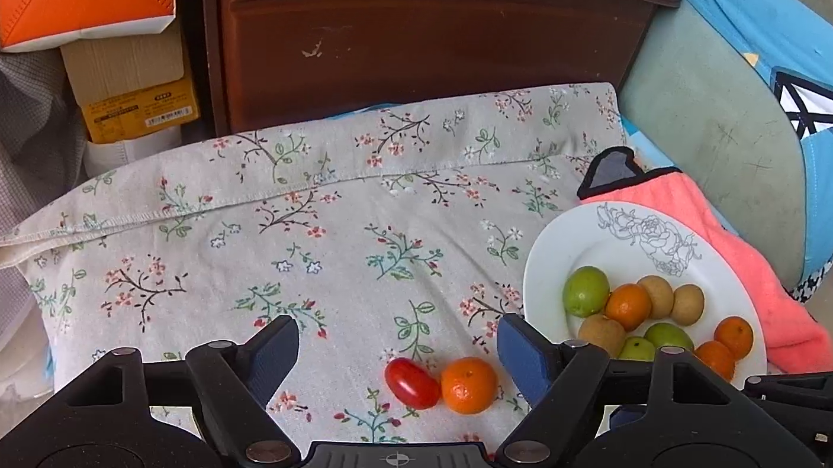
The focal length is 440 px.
Operator: Could you estimate how far the pink towel @ <754, 270> is from the camera (cm)?
Robot: 28.2 centimetres
Operator: What's the camera's distance to the cherry tomato @ <411, 383> (cm)?
Robot: 20.3 centimetres
Operator: What's your best estimate of how long the cherry tomato @ <411, 383> is (cm)?
Robot: 3.1 centimetres
Operator: Tell me which of the floral cloth @ <279, 222> and the small orange @ <469, 385> is more distant from the lens.
Robot: the floral cloth
